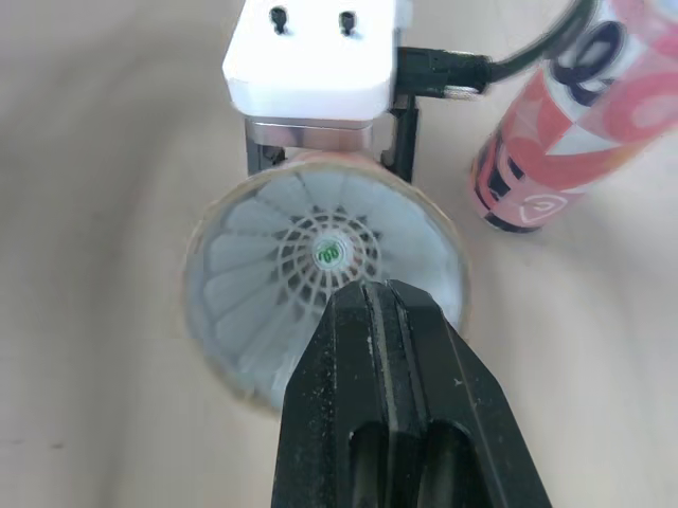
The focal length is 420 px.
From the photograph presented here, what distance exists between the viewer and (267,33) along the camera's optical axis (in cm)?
10.9

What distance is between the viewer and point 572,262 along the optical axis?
0.263 meters

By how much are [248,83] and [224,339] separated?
6.8 centimetres

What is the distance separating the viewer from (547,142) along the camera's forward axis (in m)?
0.200

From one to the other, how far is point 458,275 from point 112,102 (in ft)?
0.815

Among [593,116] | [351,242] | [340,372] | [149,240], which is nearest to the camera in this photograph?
[340,372]

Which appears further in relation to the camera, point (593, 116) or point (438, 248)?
point (593, 116)

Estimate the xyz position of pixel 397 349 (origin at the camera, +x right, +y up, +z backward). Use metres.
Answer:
(0.009, -0.015, -0.067)

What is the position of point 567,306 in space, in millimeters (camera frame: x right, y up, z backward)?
(138, -31, -250)

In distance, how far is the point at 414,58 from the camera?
11.7cm

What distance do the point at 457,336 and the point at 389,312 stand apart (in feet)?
0.040

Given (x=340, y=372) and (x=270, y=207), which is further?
(x=270, y=207)

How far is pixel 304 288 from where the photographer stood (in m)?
0.136

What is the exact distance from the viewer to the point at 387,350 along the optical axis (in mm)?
67

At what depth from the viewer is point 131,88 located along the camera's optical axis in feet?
0.868

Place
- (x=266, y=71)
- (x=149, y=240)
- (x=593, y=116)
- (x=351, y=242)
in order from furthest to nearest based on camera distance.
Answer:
1. (x=149, y=240)
2. (x=593, y=116)
3. (x=351, y=242)
4. (x=266, y=71)

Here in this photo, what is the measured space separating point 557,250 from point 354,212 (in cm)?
19.6

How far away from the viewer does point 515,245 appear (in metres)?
0.262

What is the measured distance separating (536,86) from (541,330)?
0.444ft

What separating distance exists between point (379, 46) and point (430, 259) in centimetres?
5.9

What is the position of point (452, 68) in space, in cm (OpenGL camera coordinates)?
(3.2, 5.4, -11.7)

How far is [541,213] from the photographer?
9.50 inches

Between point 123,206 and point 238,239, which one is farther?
point 123,206
